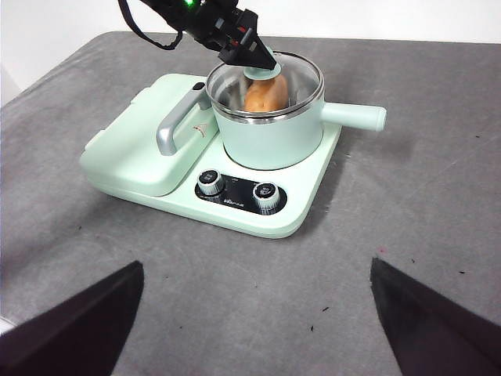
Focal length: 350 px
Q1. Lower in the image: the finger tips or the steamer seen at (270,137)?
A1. the finger tips

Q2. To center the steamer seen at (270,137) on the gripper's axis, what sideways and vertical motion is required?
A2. 0.017 m to the right / 0.031 m down

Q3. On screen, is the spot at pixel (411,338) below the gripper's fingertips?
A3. yes

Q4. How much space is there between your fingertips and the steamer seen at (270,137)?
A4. 0.337 m

